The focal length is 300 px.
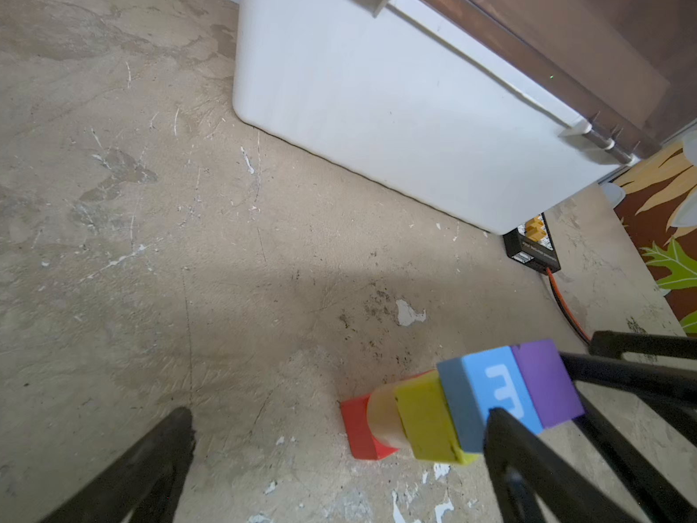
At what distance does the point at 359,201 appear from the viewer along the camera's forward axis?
0.903ft

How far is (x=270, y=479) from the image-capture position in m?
0.156

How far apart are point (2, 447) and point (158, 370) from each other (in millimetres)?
58

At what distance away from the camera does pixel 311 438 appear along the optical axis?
0.173 meters

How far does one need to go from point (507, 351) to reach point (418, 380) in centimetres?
3.8

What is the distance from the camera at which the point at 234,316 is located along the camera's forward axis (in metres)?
0.182

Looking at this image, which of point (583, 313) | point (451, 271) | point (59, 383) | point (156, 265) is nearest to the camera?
point (59, 383)

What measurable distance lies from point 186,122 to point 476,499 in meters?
0.329

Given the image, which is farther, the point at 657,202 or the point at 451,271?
the point at 657,202

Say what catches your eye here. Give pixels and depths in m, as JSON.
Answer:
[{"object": "blue cube", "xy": [492, 386], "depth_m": 0.111}, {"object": "yellow slab", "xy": [424, 420], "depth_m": 0.124}]

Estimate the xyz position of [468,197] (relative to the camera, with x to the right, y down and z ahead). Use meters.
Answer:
(0.116, -0.059, 0.293)

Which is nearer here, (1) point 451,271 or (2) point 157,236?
(2) point 157,236

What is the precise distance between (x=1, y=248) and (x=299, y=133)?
19.3 centimetres

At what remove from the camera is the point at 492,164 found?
257 mm

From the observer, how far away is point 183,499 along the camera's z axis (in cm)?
13.7

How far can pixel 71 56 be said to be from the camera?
20.4 centimetres

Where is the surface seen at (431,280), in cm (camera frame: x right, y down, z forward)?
(7.5, 1.6, 27.4)

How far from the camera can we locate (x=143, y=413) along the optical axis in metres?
0.143
